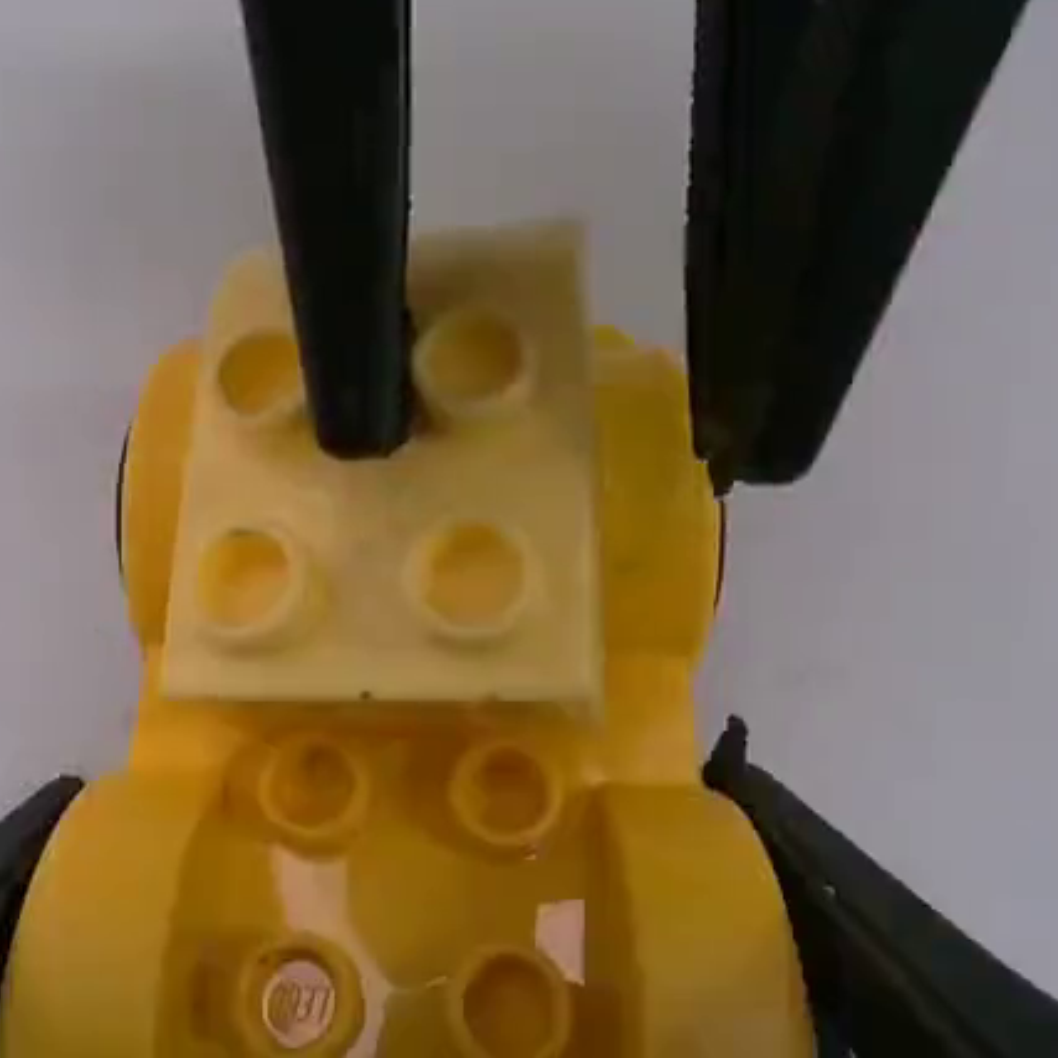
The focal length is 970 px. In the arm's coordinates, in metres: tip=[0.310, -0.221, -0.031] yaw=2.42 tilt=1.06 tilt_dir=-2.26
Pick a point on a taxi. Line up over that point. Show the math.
Taxi: at (415, 764)
Spot straight below the gripper: (402, 823)
Error right in the picture ≈ 0.003 m
Error up in the picture ≈ 0.000 m
Picture right, in the arm's axes = (cos(yaw), sin(yaw)) = (cos(2.42), sin(2.42)) = (-0.751, 0.661)
Picture up, in the arm's axes = (-sin(yaw), cos(yaw)) = (-0.661, -0.751)
Move = error right × picture right + error up × picture up = 0.003 × (-0.751, 0.661) + 0.000 × (-0.661, -0.751) = (-0.002, 0.002) m
Target = tip + move = (0.310, -0.221) + (-0.002, 0.002) = (0.308, -0.219) m
Distance to move = √((-0.002)² + 0.002²) = 0.003 m
Lined up before the move (within 0.02 m)? 0.003 < 0.02, so yes
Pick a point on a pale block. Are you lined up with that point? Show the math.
Pale block: at (538, 491)
Spot straight below the gripper: (402, 823)
Error right in the picture ≈ 0.013 m
Error up in the picture ≈ 0.015 m
Picture right, in the arm's axes = (cos(yaw), sin(yaw)) = (cos(2.42), sin(2.42)) = (-0.751, 0.661)
Picture up, in the arm's axes = (-sin(yaw), cos(yaw)) = (-0.661, -0.751)
Move = error right × picture right + error up × picture up = 0.013 × (-0.751, 0.661) + 0.015 × (-0.661, -0.751) = (-0.020, -0.003) m
Target = tip + move = (0.310, -0.221) + (-0.020, -0.003) = (0.290, -0.224) m
Distance to move = √((-0.020)² + (-0.003)²) = 0.02022 m
Lined up (within 0.02 m)? 0.02022 ≥ 0.02, so no
